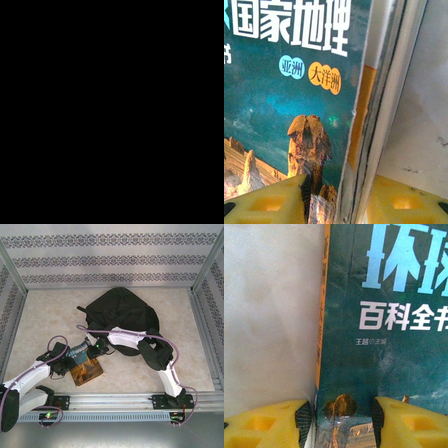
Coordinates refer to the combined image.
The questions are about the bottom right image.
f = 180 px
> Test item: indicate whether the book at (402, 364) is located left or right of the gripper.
right
